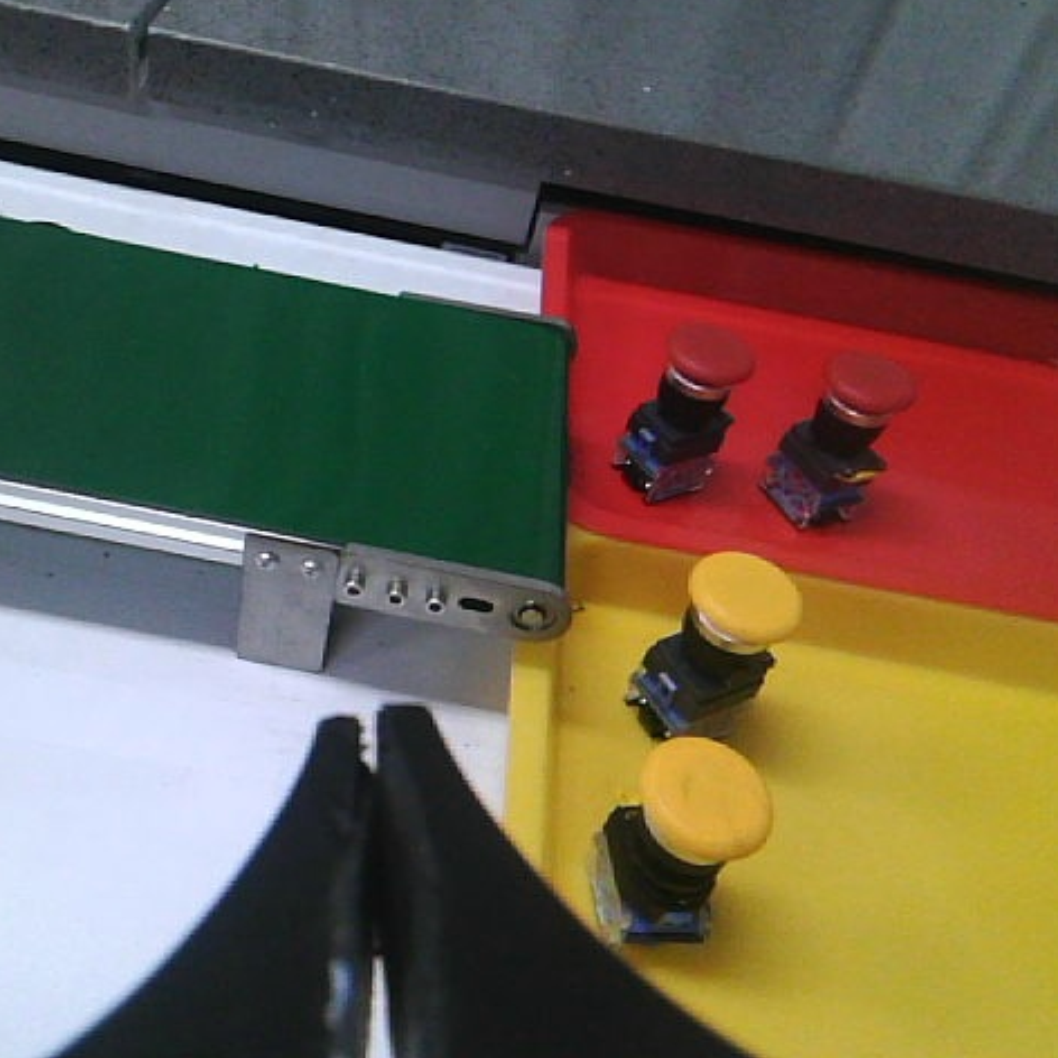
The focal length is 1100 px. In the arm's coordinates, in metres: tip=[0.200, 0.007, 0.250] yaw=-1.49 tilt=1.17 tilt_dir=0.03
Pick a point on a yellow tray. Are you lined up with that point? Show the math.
Yellow tray: pixel (911, 884)
Spot straight below the gripper: below the picture
Error right in the picture: about 0.206 m
Error up in the picture: about 0.122 m
Picture right, in the arm's axes = (cos(yaw), sin(yaw)) = (cos(-1.49), sin(-1.49)) = (0.081, -0.997)
Picture up, in the arm's axes = (-sin(yaw), cos(yaw)) = (0.997, 0.081)
Move = error right * picture right + error up * picture up = 0.206 * (0.081, -0.997) + 0.122 * (0.997, 0.081) = (0.138, -0.195) m
Goal = tip + move = (0.200, 0.007) + (0.138, -0.195) = (0.338, -0.188) m
Distance to move = sqrt(0.138^2 + (-0.195)^2) = 0.239 m
Lined up (within 0.02 m)? 0.239 >= 0.02, so no
